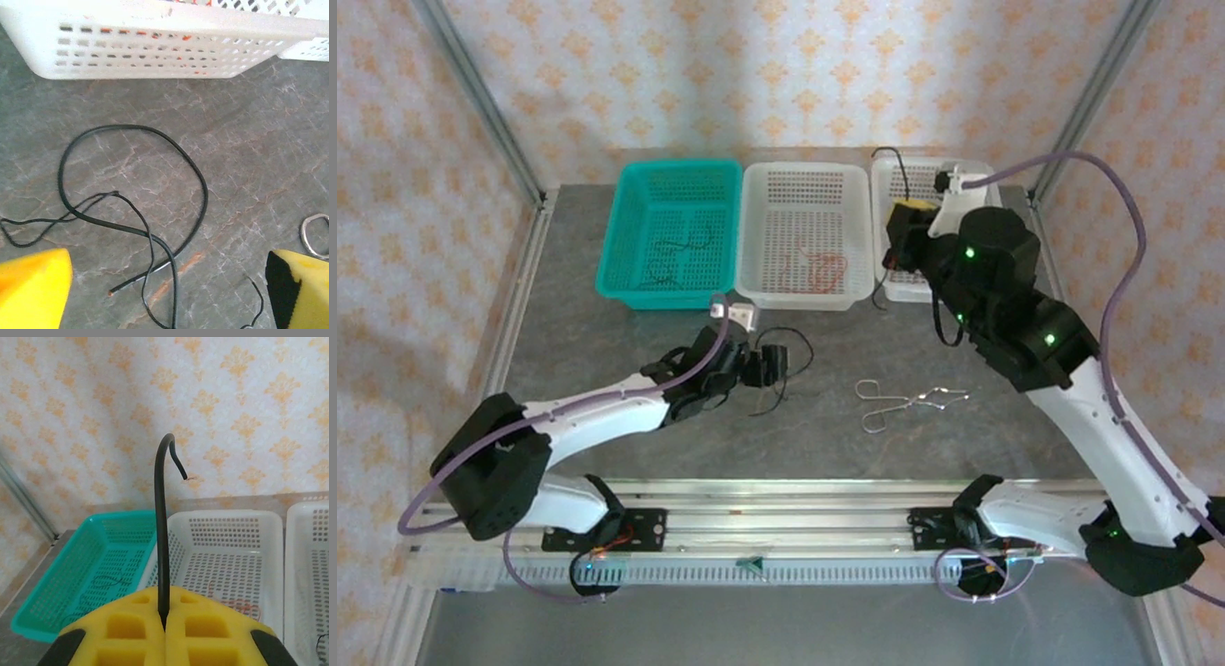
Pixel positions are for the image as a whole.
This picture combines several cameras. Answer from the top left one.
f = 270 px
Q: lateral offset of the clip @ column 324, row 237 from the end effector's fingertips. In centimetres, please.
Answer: right 14.9
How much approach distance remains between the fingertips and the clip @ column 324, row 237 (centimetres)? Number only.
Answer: 13.0
